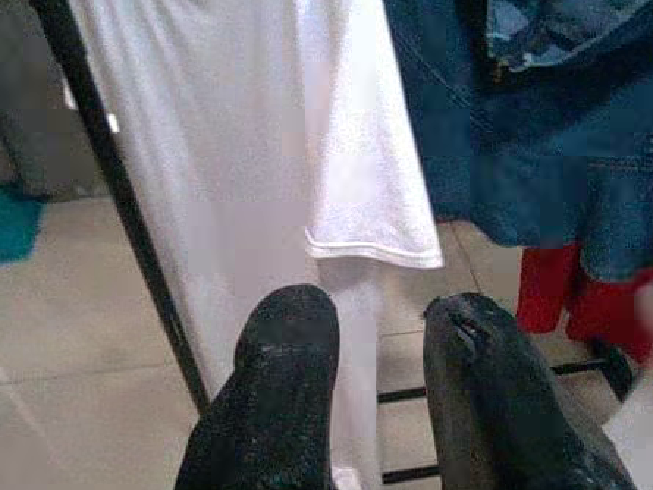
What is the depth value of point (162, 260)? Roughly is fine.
The camera is 71 centimeters from point (162, 260).
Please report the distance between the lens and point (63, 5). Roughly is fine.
It's 50 centimeters away.
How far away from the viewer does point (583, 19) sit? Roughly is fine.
49 centimeters from the camera.
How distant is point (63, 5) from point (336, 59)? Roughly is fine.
Approximately 24 centimeters.
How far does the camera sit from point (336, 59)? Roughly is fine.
Its depth is about 43 centimeters.
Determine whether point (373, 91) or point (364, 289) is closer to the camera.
That would be point (373, 91).
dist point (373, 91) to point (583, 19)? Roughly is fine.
Best guess: 20 centimeters.
